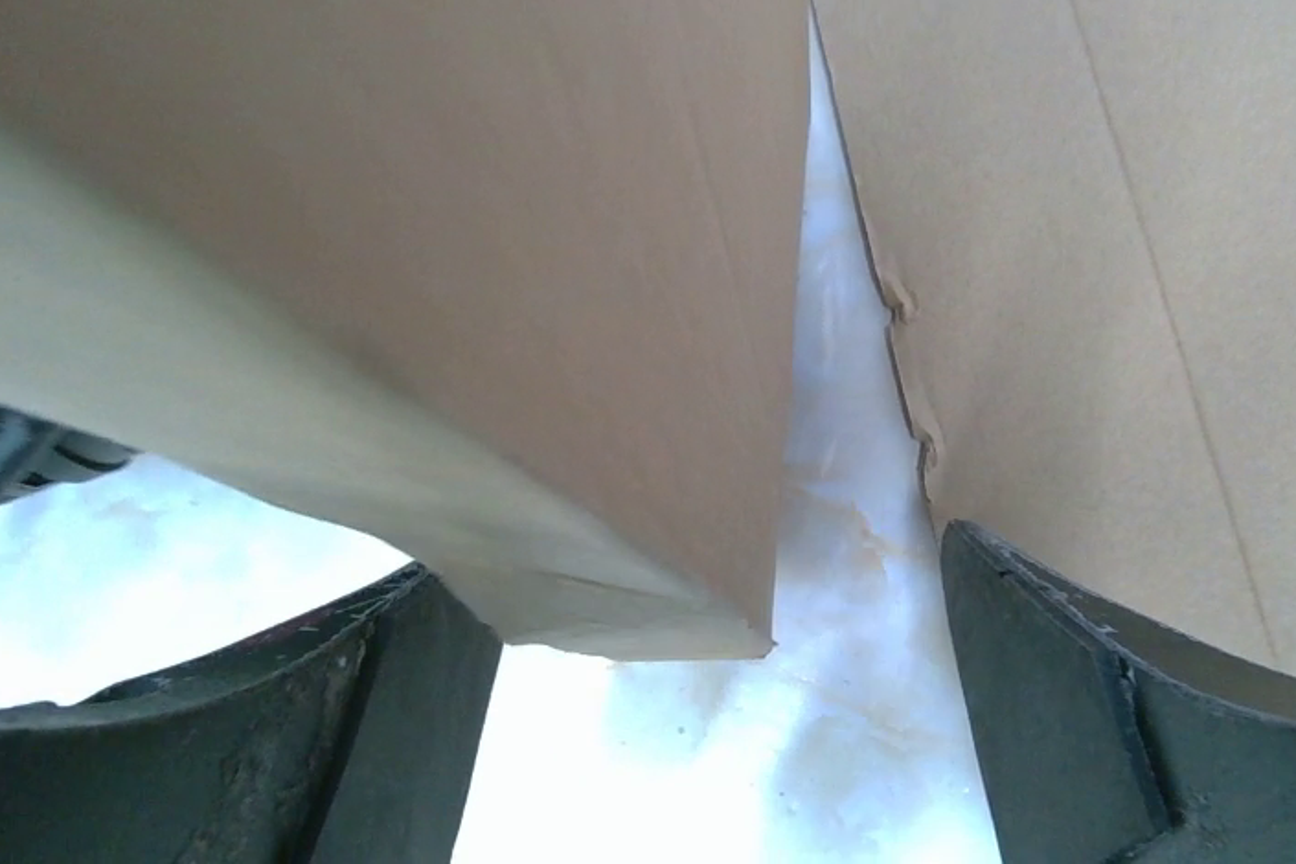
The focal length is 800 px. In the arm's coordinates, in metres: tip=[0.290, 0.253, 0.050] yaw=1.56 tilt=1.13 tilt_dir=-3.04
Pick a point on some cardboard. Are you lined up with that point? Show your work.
Cardboard: pixel (1193, 179)
Spot straight below the gripper: (766, 555)
Error right in the image ~ 0.100 m
Error up in the image ~ 0.082 m
Image right, in the arm's axes = (cos(yaw), sin(yaw)) = (cos(1.56), sin(1.56)) = (0.011, 1.000)
Image up, in the arm's axes = (-sin(yaw), cos(yaw)) = (-1.000, 0.011)
Move = error right * image right + error up * image up = 0.100 * (0.011, 1.000) + 0.082 * (-1.000, 0.011) = (-0.081, 0.101) m
Target = tip + move = (0.290, 0.253) + (-0.081, 0.101) = (0.209, 0.354) m
Length of the move = sqrt((-0.081)**2 + 0.101**2) = 0.129 m
Lined up (within 0.02 m)? 0.129 >= 0.02, so no
